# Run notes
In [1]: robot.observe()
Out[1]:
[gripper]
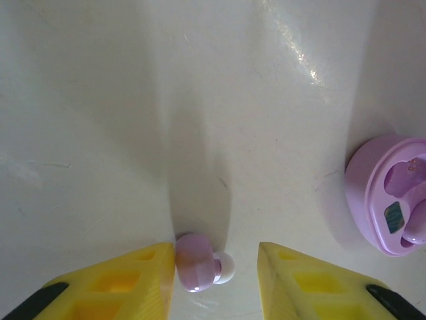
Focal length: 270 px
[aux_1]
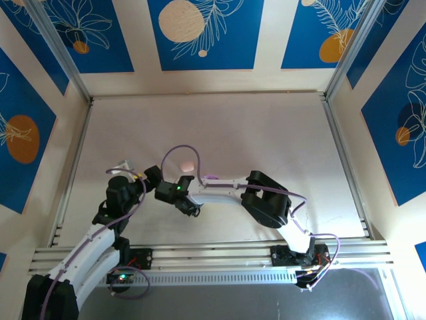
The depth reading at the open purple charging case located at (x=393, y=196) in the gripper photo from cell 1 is 0.108 m.
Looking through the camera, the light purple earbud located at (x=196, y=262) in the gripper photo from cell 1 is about 0.093 m away.
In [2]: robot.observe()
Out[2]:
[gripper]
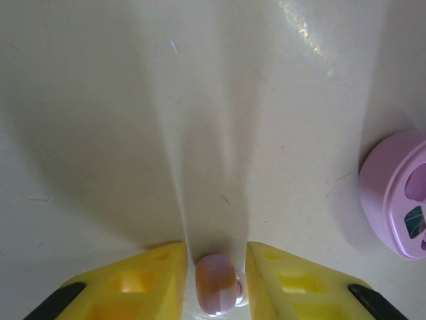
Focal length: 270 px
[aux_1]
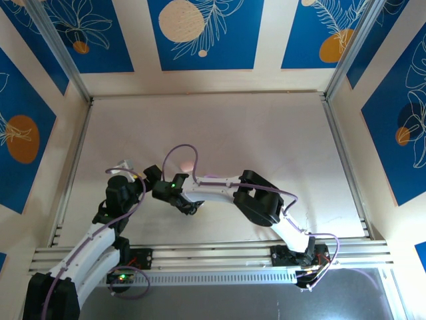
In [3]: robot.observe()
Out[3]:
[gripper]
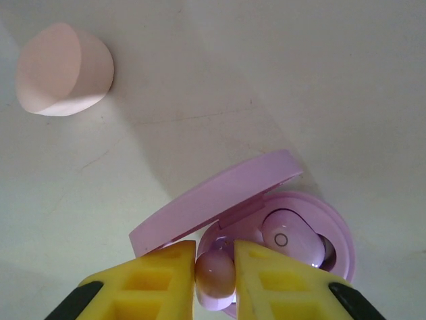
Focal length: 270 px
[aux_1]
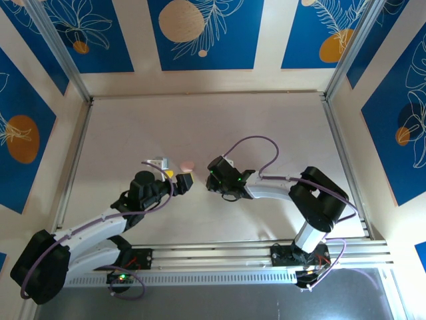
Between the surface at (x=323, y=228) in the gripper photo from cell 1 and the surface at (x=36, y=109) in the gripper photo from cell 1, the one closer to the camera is the surface at (x=36, y=109) in the gripper photo from cell 1.
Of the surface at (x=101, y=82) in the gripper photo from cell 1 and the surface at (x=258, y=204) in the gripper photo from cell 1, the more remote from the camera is the surface at (x=258, y=204) in the gripper photo from cell 1.
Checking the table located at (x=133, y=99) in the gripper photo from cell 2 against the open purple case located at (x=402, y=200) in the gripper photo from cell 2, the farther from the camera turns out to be the open purple case.
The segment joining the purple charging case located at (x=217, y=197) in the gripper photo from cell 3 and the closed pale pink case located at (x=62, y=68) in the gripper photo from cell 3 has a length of 0.113 m.
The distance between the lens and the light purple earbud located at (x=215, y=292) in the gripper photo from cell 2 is 0.086 m.
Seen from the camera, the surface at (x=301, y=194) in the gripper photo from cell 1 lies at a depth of 0.116 m.
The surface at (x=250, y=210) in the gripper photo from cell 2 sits 0.097 m from the camera.
